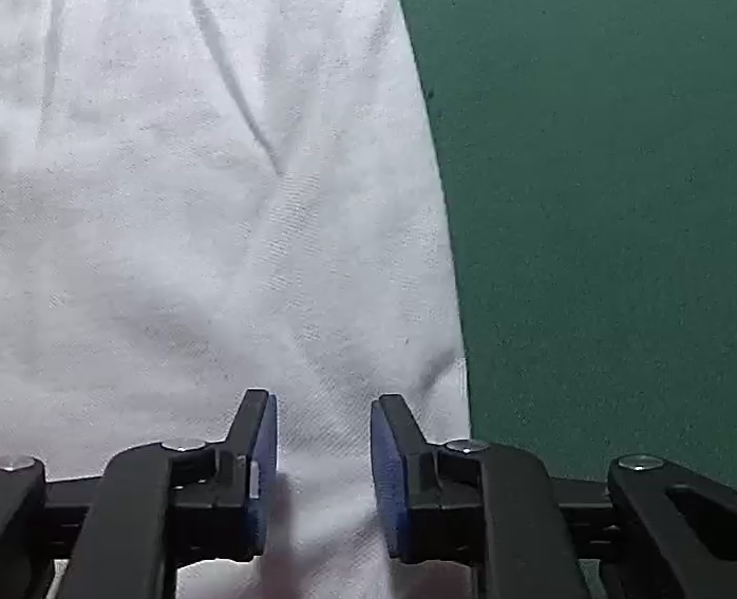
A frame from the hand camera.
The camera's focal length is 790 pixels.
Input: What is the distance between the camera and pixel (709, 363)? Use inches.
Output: Approx. 6.6 inches.
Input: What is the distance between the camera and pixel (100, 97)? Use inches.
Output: Approx. 9.8 inches.
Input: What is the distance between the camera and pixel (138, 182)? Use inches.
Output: Approx. 8.9 inches.
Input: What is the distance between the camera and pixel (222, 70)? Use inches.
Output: Approx. 9.4 inches.
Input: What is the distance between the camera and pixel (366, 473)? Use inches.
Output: Approx. 6.8 inches.
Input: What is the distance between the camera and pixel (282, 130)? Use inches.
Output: Approx. 8.7 inches.
